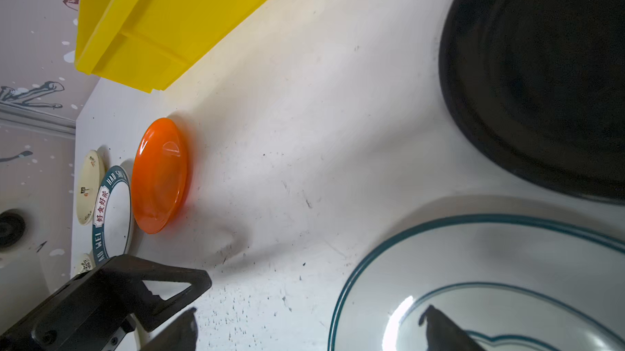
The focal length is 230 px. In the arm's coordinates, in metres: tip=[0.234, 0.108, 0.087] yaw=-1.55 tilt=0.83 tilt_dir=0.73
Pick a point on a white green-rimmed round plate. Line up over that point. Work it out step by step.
White green-rimmed round plate: at (536, 283)
Going straight down, the gripper lands at: (372, 287)
Error right in the image ~ 0.079 m
Error up in the image ~ 0.011 m
Image right, in the arm's axes = (cos(yaw), sin(yaw)) = (cos(-1.55), sin(-1.55)) = (0.021, -1.000)
Image up, in the arm's axes = (-sin(yaw), cos(yaw)) = (1.000, 0.021)
Move = error right * image right + error up * image up = 0.079 * (0.021, -1.000) + 0.011 * (1.000, 0.021) = (0.013, -0.079) m
New position = tip + move = (0.234, 0.108) + (0.013, -0.079) = (0.247, 0.029) m
Length of the move = sqrt(0.013**2 + (-0.079)**2) = 0.080 m
Lined up to begin with (within 0.02 m)? 0.080 >= 0.02, so no
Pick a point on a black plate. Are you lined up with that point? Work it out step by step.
Black plate: at (540, 51)
Going straight down, the gripper lands at: (372, 287)
Error right in the image ~ 0.091 m
Error up in the image ~ 0.122 m
Image right, in the arm's axes = (cos(yaw), sin(yaw)) = (cos(-1.55), sin(-1.55)) = (0.021, -1.000)
Image up, in the arm's axes = (-sin(yaw), cos(yaw)) = (1.000, 0.021)
Move = error right * image right + error up * image up = 0.091 * (0.021, -1.000) + 0.122 * (1.000, 0.021) = (0.124, -0.088) m
New position = tip + move = (0.234, 0.108) + (0.124, -0.088) = (0.358, 0.020) m
Length of the move = sqrt(0.124**2 + (-0.088)**2) = 0.152 m
Lined up (within 0.02 m)? 0.152 >= 0.02, so no
